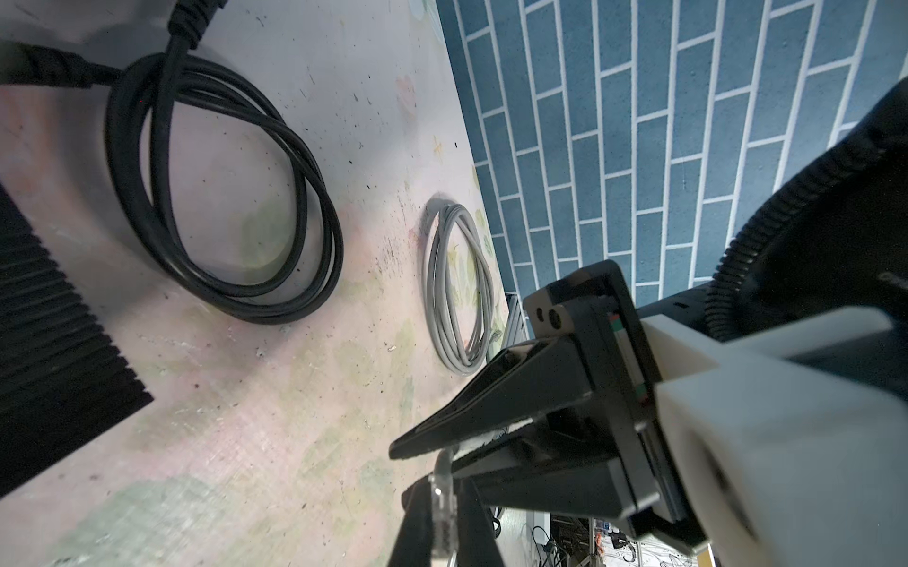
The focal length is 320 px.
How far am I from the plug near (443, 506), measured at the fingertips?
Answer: I'd put it at 1.0 centimeters.
